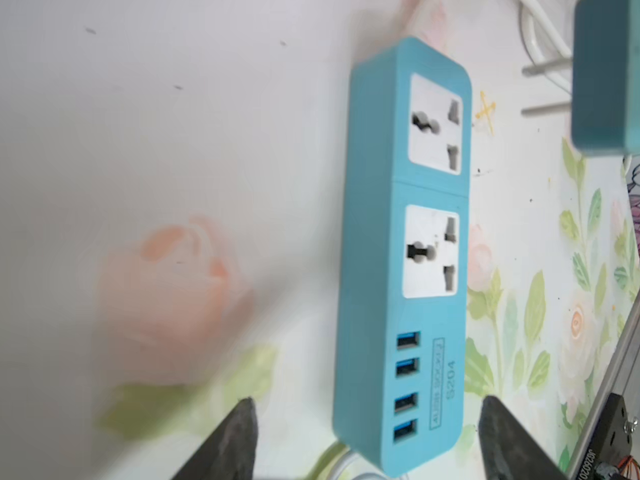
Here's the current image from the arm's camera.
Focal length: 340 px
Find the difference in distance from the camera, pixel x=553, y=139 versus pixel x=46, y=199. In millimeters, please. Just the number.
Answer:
151
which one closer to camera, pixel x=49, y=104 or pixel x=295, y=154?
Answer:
pixel x=49, y=104
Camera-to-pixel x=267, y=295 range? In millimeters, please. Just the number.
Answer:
134
